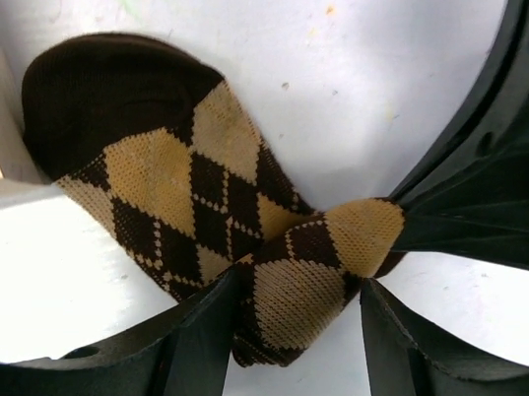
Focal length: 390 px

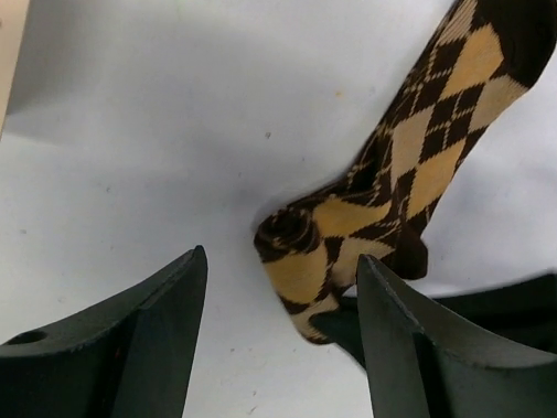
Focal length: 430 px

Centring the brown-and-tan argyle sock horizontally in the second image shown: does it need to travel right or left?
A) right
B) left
B) left
